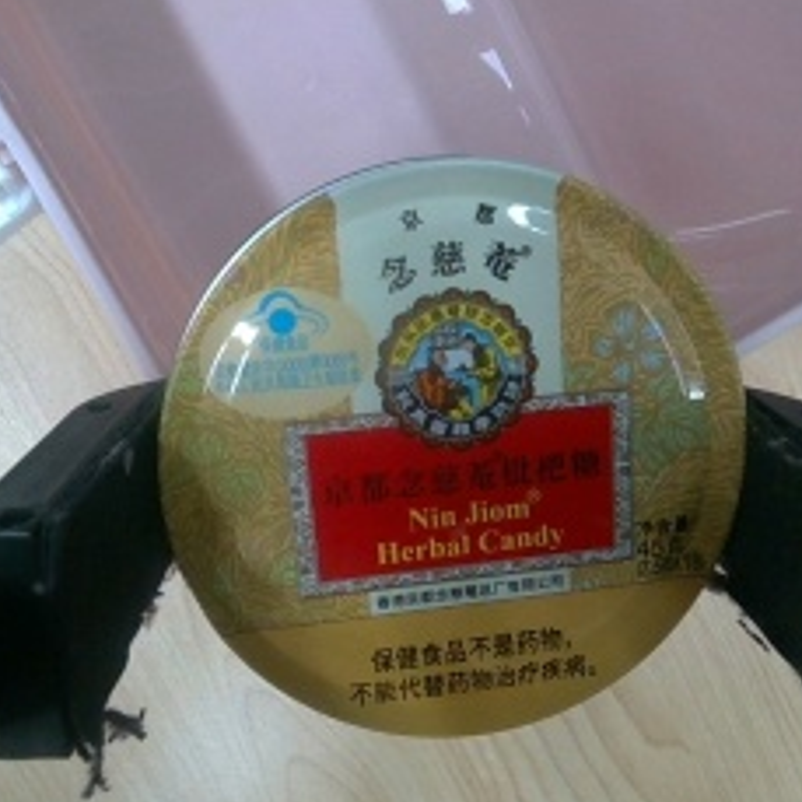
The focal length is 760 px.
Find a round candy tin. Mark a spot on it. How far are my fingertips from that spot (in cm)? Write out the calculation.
Where the fingertips would meet: at (426, 457), depth ≈ 11.2 cm
Round candy tin: at (453, 418), depth ≈ 8.1 cm
Forward = object depth − fingertip depth = 8.1 − 11.2 = -3.1 cm
Right of the fingertips ≈ 0.0 cm
Down from the fingertips ≈ -0.6 cm
Total distance = √(forward² + right² + down²) = √((-3.1)² + 0.0² + (-0.6)²) = 3.2 cm
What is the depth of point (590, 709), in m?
0.284
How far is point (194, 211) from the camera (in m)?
0.244
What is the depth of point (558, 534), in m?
0.084
